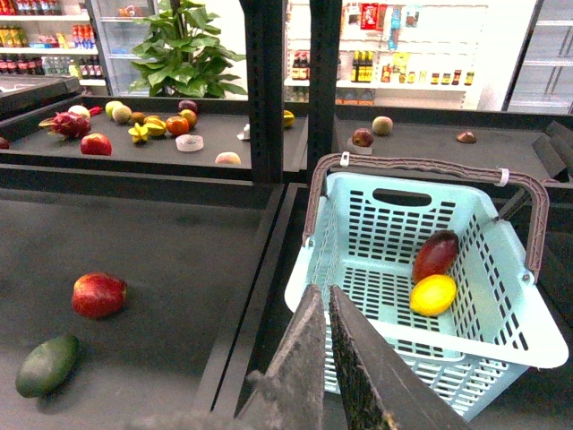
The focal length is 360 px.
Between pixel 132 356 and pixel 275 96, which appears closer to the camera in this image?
pixel 132 356

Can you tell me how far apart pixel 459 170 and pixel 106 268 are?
67.7 cm

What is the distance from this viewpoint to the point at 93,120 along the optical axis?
1643mm

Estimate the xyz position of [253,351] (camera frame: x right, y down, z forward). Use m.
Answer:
(-0.046, 0.188, 0.507)

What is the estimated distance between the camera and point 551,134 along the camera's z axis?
1.39m

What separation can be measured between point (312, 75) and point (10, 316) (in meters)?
0.76

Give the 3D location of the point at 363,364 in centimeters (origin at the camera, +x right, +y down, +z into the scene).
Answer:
(1.4, 2.6, 6.4)

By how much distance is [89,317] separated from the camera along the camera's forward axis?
60.6 centimetres

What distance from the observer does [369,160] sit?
18.17 inches

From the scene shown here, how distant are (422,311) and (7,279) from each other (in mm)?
796

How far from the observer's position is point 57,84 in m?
1.65

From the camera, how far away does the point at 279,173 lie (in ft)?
3.09

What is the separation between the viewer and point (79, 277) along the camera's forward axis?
2.336ft

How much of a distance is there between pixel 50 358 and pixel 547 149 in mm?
1504

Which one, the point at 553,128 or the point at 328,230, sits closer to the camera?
the point at 328,230

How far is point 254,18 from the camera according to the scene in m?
0.74
